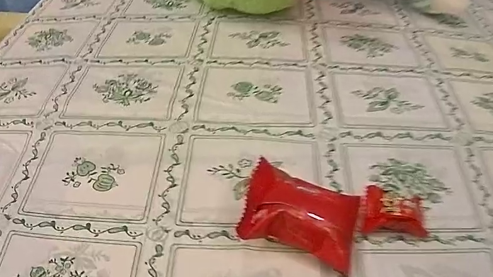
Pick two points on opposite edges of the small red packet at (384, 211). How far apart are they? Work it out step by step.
Real size ≈ 3.8 cm
Opposite edges: (359, 210), (424, 213)
Size in the image = sqrt((424 - 359)^2 + (213 - 210)^2) = 65 px
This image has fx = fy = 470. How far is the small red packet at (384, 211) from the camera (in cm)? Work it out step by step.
Depth = focal length * real size / size in the image = 470 * 3.8 / 65 = 27.5 cm
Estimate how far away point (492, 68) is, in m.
0.41
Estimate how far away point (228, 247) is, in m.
0.25
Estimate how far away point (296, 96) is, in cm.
35.2
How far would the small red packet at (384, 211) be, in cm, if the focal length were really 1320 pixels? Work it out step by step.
Depth = focal length * real size / size in the image = 1320 * 3.8 / 65 = 77.2 cm
